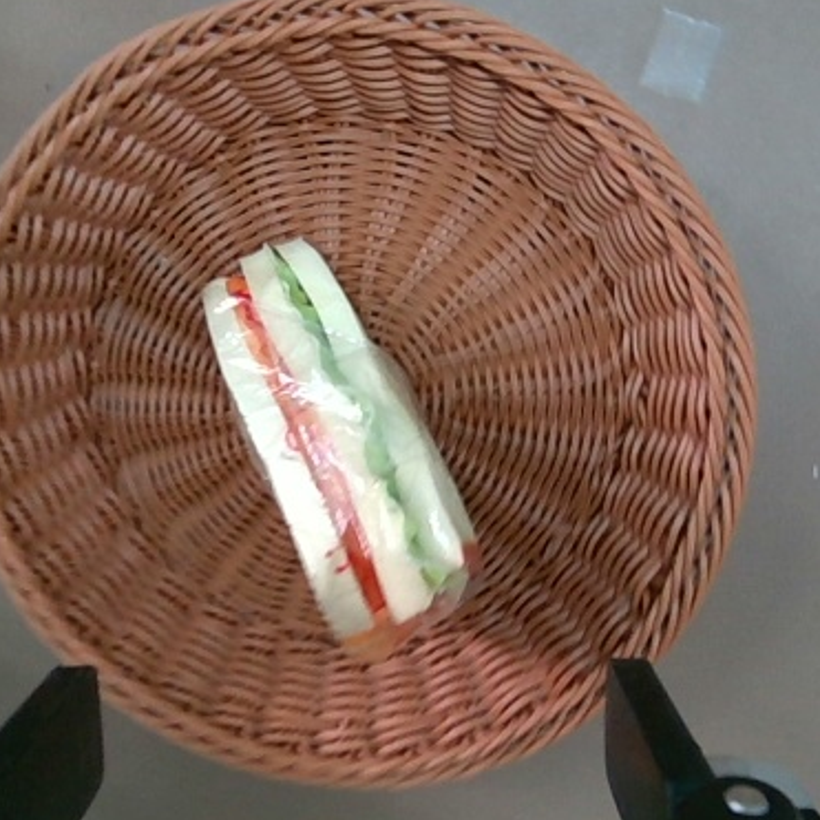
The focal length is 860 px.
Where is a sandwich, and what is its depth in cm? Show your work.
Position in the image: (334, 445)
Endpoints: (265, 476), (416, 413)
Apparent span = √((416 - 265)² + (476 - 413)²) = 164 px
True span ≈ 5.2 cm
Distance from the camera = focal length × true span / apparent span = 860 × 5.2 / 164 = 27.3 cm
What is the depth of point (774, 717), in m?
0.376
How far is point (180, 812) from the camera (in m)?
0.405
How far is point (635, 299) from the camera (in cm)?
32.3
